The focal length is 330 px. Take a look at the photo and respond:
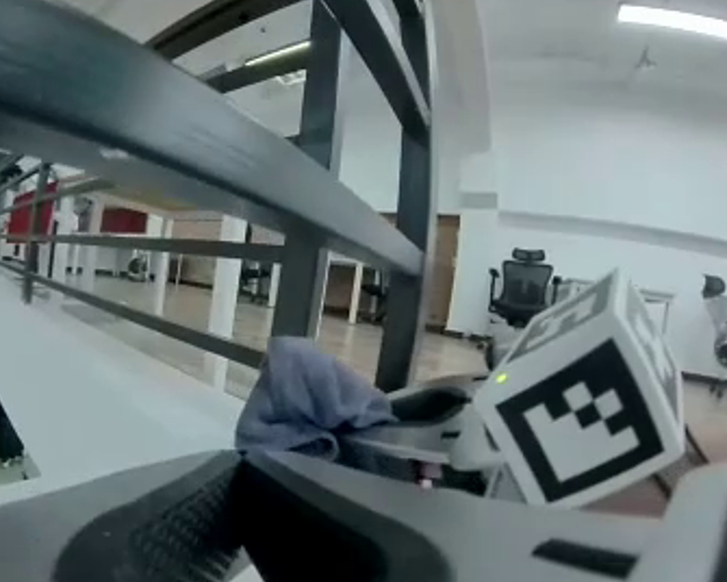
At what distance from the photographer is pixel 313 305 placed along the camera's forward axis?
1.587 ft

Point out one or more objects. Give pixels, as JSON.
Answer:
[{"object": "cloth", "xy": [302, 398]}]

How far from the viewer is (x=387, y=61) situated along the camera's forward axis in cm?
28.7

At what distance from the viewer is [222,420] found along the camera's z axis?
550 millimetres

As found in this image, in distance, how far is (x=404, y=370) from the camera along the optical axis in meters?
0.43

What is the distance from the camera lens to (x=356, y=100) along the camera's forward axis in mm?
4640

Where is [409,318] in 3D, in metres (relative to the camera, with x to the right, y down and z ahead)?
(0.057, 0.034, 0.429)

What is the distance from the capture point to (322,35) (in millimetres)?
481

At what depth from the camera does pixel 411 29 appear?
41.9cm

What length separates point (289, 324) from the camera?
485 mm
